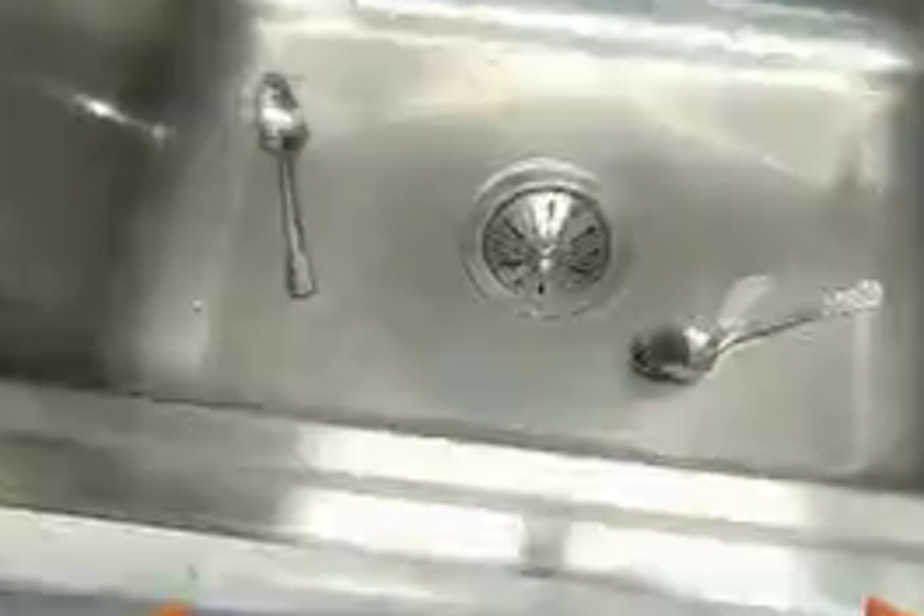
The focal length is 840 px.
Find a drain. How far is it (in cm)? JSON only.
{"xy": [540, 253], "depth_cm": 55.2}
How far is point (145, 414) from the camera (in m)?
0.30
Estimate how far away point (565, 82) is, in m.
0.58
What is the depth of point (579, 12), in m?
0.58
